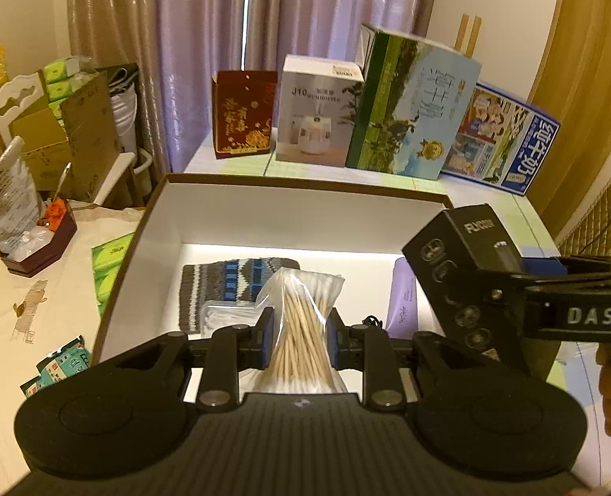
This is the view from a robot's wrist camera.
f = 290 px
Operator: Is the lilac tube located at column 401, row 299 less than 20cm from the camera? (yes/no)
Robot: no
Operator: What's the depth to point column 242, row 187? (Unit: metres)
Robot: The depth is 0.306m.
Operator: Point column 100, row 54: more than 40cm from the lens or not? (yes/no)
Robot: yes
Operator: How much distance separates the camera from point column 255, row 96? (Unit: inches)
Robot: About 17.2in from the camera.
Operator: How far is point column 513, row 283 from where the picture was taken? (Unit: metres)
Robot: Its depth is about 0.113m.
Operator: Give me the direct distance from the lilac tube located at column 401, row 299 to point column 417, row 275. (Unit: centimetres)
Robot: I'd say 18.5cm.
